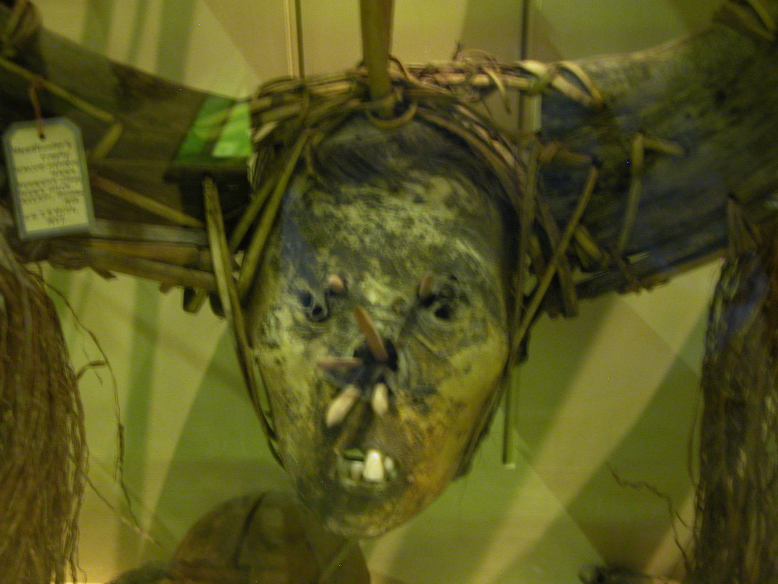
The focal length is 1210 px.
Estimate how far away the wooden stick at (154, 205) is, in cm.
66.5
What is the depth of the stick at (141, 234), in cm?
66.5
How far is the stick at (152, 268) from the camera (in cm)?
66.5
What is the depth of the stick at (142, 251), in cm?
66.5
